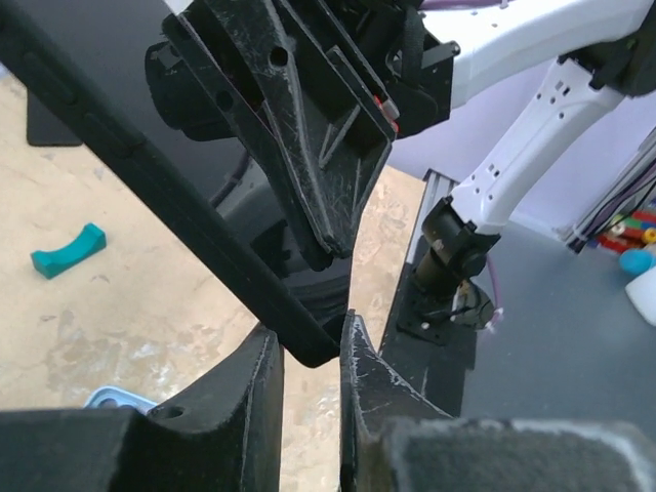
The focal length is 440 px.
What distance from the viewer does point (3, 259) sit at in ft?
1.607

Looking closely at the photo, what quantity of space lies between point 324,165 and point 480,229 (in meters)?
0.388

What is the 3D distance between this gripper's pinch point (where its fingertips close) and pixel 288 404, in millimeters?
353

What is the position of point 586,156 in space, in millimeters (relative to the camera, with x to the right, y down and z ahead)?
(440, -153, 737)

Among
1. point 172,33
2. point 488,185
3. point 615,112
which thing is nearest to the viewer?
point 172,33

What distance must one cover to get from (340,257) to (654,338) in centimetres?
77.5

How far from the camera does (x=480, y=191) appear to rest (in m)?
0.505

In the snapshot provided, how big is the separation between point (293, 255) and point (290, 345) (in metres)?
0.035

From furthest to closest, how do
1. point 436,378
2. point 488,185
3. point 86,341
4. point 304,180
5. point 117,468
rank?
point 436,378, point 488,185, point 86,341, point 304,180, point 117,468

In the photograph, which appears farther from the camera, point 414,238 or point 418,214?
point 418,214

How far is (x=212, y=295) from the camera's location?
21.05 inches

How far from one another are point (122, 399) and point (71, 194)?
0.310 m

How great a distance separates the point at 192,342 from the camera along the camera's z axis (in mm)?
486

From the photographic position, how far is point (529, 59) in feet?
1.114

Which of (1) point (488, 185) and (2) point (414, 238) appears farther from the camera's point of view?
(2) point (414, 238)

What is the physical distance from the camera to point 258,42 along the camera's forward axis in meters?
0.169

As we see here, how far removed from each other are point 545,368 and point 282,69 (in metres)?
0.580

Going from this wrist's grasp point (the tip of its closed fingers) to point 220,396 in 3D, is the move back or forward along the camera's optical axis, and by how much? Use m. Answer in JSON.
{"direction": "back", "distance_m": 0.068}

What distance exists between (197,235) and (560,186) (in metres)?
0.819

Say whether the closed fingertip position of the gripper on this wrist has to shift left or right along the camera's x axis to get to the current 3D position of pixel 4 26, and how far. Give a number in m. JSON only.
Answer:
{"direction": "left", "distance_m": 0.060}

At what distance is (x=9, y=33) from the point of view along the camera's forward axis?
90 mm

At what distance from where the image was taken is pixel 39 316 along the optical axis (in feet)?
1.505

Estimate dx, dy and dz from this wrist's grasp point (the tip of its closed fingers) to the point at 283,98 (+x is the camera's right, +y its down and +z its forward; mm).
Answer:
(-11, -80, 17)

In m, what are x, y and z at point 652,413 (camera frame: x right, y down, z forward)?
(0.449, 0.232, 0.592)

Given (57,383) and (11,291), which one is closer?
(57,383)

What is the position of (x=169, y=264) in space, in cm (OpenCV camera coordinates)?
(-19.6, 2.3, 54.7)

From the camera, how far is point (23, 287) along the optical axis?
47.5 cm
